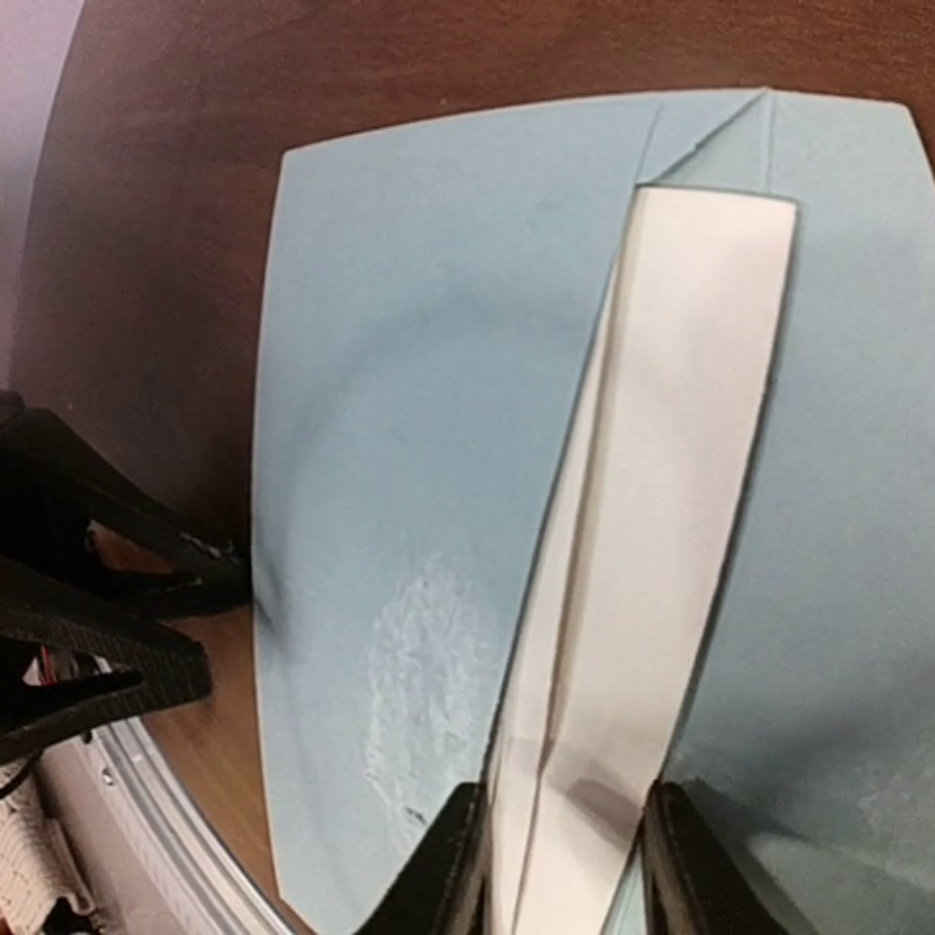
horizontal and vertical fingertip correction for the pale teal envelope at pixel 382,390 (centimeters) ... 3.4 left and 5.2 up
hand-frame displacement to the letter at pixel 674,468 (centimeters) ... 1.4 right, 5.2 up and 1.6 forward
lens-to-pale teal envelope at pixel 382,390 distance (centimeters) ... 11.9
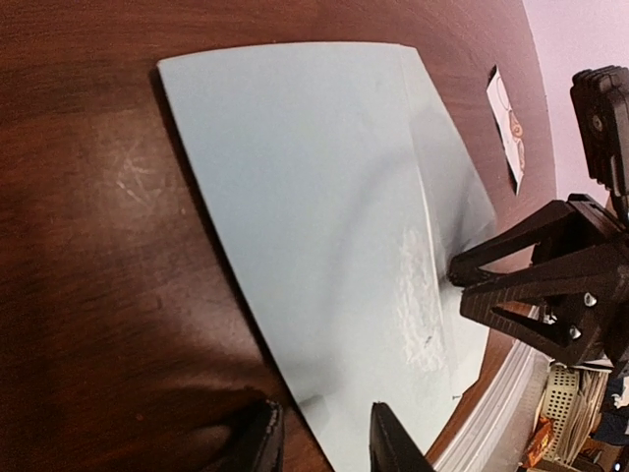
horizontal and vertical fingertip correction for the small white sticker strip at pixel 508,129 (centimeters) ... 16.8 right and 7.7 up
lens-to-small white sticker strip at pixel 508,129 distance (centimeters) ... 26.1
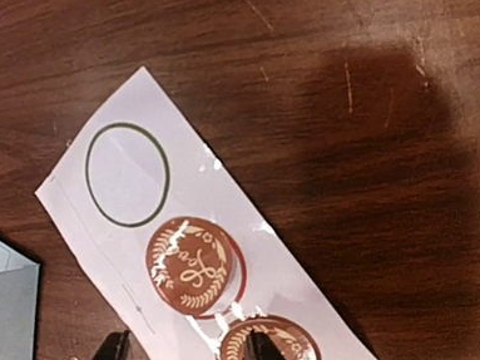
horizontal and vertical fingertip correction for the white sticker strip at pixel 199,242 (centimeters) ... 0.4 right and 0.6 up
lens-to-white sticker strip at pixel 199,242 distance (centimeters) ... 12.3
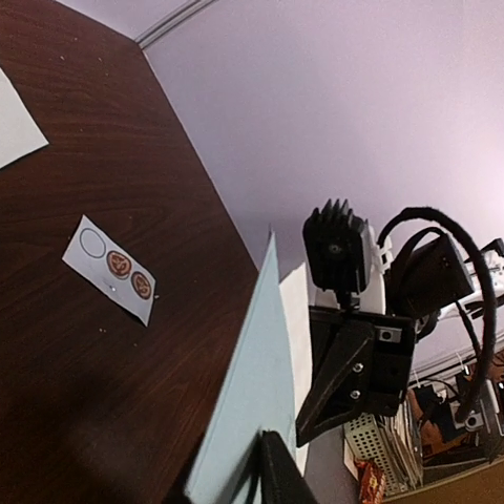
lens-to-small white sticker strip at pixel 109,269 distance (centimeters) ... 33.4
